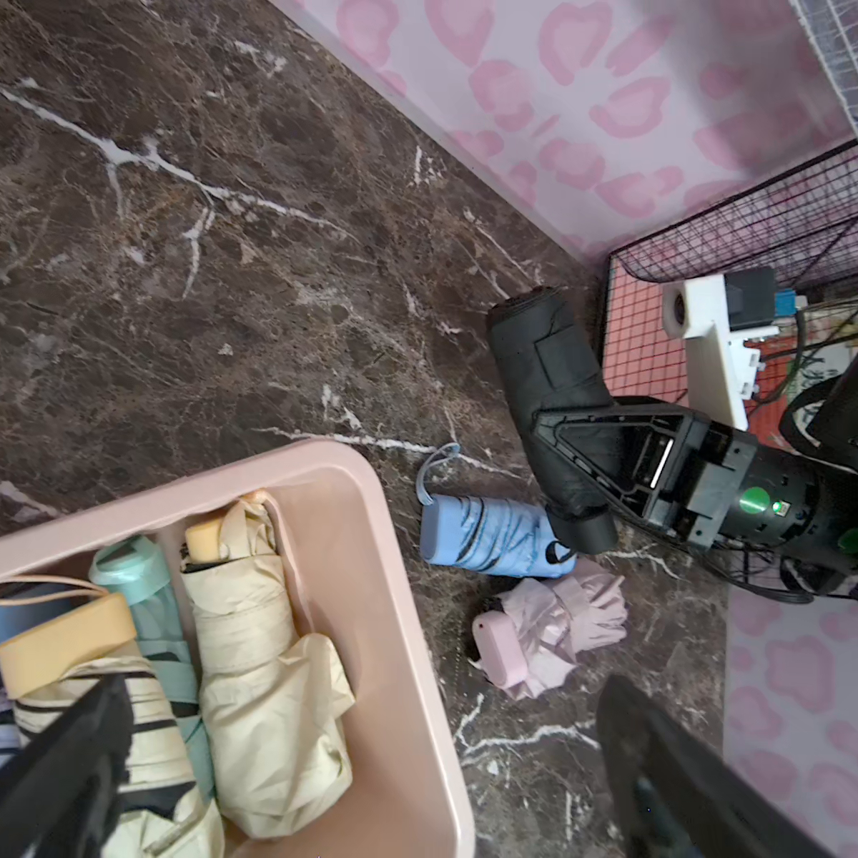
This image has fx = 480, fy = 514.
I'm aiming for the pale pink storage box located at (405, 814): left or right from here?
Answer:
Right, I think.
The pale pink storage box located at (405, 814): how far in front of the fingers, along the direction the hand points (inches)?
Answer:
The pale pink storage box located at (405, 814): 3.1 inches.
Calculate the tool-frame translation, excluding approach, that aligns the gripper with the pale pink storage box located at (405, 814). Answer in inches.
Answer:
Aligning the claw with the pale pink storage box located at (405, 814) in gripper coordinates takes 0.9 inches right and 7.8 inches down.
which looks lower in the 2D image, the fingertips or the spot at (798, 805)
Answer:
The spot at (798, 805) is lower in the 2D image.
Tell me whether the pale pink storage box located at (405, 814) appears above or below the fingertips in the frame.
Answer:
In the frame, the pale pink storage box located at (405, 814) is below the fingertips.
